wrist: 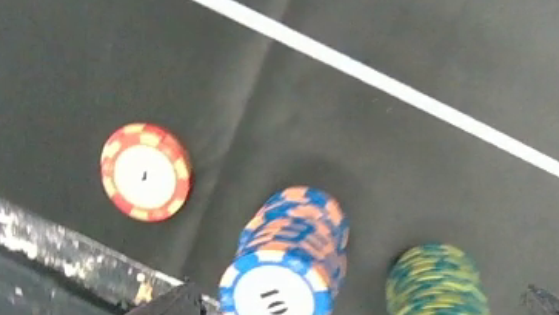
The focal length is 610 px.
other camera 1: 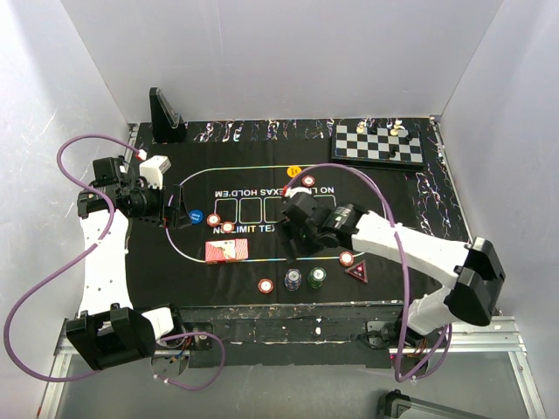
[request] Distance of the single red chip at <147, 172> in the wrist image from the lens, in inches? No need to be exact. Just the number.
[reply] 10
